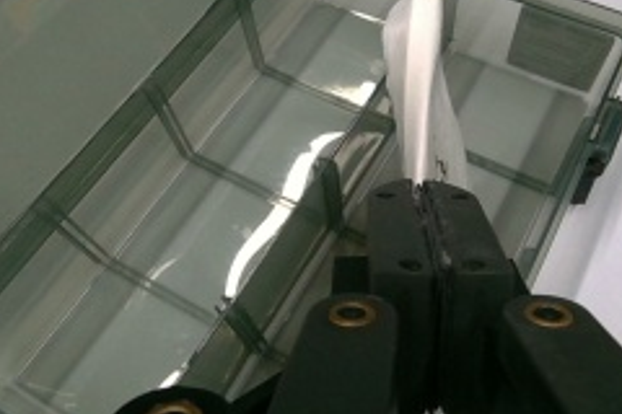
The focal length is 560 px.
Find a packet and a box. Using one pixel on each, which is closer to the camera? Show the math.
Packet: pixel (423, 76), depth ≈ 13.1 cm
Box: pixel (92, 309), depth ≈ 18.3 cm
Depths: 13.1 < 18.3
Closer: packet
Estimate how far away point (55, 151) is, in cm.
20.7
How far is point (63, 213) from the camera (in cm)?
16.9
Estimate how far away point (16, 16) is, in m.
0.24
